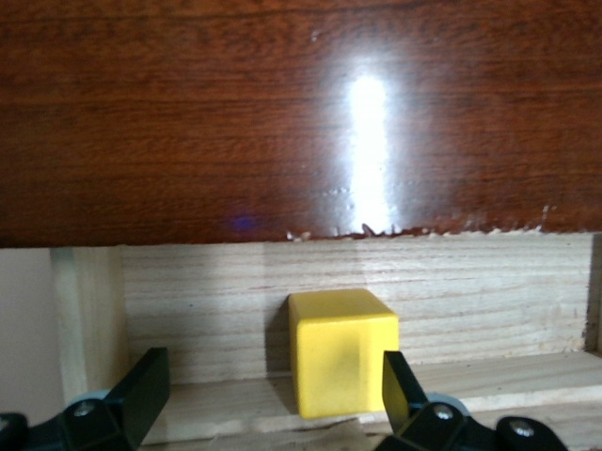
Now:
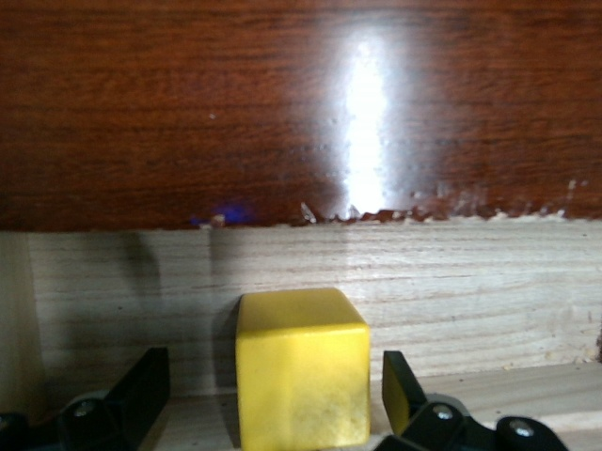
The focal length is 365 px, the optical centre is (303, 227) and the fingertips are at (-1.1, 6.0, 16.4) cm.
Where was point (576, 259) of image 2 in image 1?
[562, 264]
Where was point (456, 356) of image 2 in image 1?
[464, 346]
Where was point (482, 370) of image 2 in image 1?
[485, 358]
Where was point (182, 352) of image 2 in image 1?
[240, 342]
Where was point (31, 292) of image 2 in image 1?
[122, 292]
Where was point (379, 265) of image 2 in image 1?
[399, 270]
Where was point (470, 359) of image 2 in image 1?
[476, 348]
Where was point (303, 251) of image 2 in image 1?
[338, 258]
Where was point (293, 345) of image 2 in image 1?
[339, 330]
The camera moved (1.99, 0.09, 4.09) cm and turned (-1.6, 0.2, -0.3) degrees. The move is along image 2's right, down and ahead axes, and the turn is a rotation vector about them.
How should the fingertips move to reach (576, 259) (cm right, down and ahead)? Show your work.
Same point in image 1: (562, 264)
Lens distortion: small
Without the rotation = (562, 264) rotated by (1.6, -0.2, 0.3) degrees = (559, 255)
Disparity in x = 559 - 576 = -17 px
Pixels from centre = 559 - 303 = 256 px
Depth = (focal length × move right - pixels from centre × move ahead) / disparity = (365 × 1.99 - 256 × 4.09) / (-17) = (726.35 - 1047.04) / (-17) = -320.69 / (-17) = 18.9 cm
Right of the camera ≈ 14.3 cm
Down from the camera ≈ 1.7 cm
From the fingertips = (right, down, depth) - fingertips = (14.3, 1.7, 18.9) - (-1.1, 6.0, 16.4) = (15.4, -4.3, 2.5) cm
Between the fingers? no
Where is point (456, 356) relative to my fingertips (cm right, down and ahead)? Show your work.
Same point in image 1: (464, 346)
Lens distortion: small
Without the rotation = (464, 346) rotated by (1.6, -0.2, 0.3) degrees = (461, 335)
Disparity in y = 335 - 356 = -21 px
Pixels from centre = 335 - 227 = 108 px
Depth = (focal length × move down - pixels from centre × move ahead) / disparity = (365 × 0.09 - 108 × 4.09) / (-21) = (32.85 - 441.72) / (-21) = -408.87 / (-21) = 19.5 cm
Right of the camera ≈ 8.3 cm
Down from the camera ≈ 7.0 cm
From the fingertips = (right, down, depth) - fingertips = (8.3, 7.0, 19.5) - (-1.1, 6.0, 16.4) = (9.4, 1.0, 3.1) cm
Between the fingers? no
